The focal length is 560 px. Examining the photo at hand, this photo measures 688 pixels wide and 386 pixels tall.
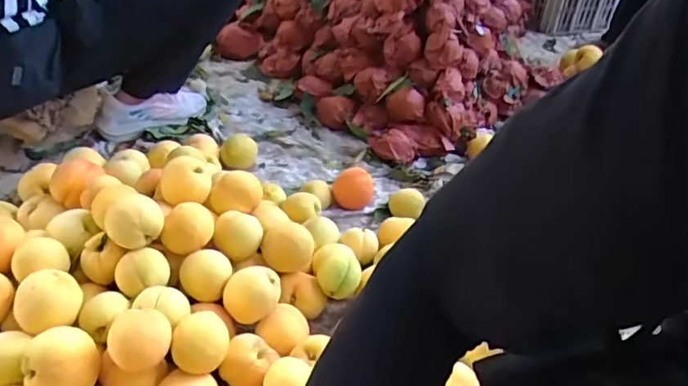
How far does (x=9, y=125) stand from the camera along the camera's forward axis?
3.098 feet

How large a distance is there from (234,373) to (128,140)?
0.649 meters

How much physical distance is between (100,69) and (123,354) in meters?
0.561

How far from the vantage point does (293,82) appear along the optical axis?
1.360 metres

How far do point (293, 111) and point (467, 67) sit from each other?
1.368 feet

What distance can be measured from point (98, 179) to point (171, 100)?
42.5 cm

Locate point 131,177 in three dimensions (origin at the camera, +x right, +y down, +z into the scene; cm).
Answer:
(-34.2, -2.5, 90.2)

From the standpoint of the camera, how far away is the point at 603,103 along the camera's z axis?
214mm

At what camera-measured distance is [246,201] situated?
850mm

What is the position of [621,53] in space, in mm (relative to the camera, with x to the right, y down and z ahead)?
(108, -54, 215)

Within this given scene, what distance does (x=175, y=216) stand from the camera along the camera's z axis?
30.08 inches

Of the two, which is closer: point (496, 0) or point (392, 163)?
point (392, 163)

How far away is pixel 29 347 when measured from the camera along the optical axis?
626mm

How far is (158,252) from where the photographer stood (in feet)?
2.491

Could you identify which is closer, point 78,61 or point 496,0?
point 78,61

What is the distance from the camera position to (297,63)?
136.6 cm

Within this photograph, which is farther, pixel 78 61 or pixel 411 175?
pixel 411 175

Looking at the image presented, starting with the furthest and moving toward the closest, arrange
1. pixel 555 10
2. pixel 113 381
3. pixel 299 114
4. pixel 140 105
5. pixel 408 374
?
pixel 555 10, pixel 299 114, pixel 140 105, pixel 113 381, pixel 408 374

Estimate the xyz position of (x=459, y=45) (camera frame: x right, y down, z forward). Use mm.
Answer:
(265, -336, 1264)

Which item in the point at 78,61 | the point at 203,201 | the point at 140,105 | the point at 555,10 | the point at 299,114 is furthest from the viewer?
the point at 555,10

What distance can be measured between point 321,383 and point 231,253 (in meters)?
0.526

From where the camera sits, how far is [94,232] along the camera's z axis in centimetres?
78.6

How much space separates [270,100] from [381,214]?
0.481 metres
